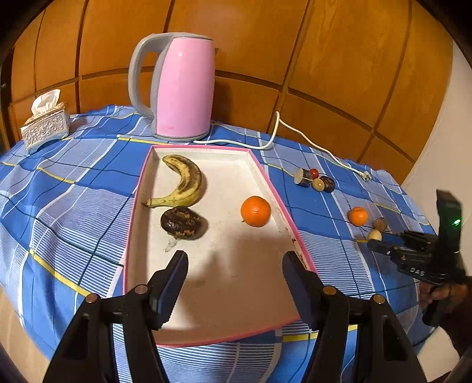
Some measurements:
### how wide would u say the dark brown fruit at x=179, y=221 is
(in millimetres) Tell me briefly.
Maybe 44 mm.

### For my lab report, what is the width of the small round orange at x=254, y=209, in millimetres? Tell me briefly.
About 38 mm across.

